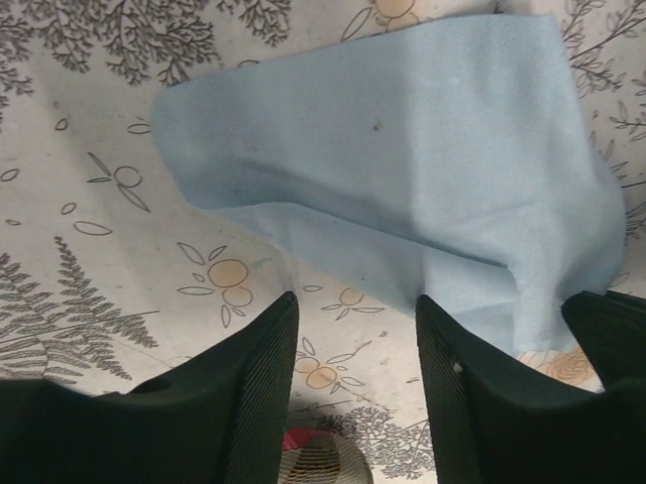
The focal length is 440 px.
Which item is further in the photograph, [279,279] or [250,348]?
[279,279]

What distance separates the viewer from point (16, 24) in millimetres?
107

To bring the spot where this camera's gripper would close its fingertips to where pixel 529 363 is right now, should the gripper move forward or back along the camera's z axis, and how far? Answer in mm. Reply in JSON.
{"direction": "forward", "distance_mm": 33}

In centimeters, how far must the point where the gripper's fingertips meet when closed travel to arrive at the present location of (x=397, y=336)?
2.9

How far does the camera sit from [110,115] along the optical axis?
118 mm

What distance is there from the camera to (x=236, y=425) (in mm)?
76

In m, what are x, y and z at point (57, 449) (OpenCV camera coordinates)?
(-0.022, 0.017, 0.038)

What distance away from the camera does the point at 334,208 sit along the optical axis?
136mm

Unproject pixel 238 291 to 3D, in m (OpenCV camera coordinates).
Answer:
(-0.028, 0.017, 0.150)

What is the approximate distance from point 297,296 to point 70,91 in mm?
87

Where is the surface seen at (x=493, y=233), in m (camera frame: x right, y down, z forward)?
(0.059, -0.003, 0.144)

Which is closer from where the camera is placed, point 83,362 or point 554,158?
point 554,158

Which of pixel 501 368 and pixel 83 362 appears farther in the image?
pixel 83 362

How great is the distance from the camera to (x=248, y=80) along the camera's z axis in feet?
0.38

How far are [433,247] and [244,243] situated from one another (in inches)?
2.47

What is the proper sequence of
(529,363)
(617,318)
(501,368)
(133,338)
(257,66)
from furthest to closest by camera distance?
(529,363)
(133,338)
(617,318)
(257,66)
(501,368)

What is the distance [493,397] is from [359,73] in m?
0.09

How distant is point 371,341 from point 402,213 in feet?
0.18

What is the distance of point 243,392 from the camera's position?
79 millimetres

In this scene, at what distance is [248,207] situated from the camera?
0.13 meters

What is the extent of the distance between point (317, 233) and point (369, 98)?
0.04 m

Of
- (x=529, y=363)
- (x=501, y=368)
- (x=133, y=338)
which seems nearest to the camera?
(x=501, y=368)

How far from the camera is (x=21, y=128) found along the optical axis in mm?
118

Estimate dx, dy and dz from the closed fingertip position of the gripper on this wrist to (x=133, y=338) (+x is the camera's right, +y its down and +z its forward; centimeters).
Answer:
(-7.8, 1.3, 0.8)

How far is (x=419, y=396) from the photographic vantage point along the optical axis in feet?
0.61

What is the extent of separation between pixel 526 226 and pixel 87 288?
0.15m

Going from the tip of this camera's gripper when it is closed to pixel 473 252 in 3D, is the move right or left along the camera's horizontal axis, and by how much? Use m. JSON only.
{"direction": "right", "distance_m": 0.041}
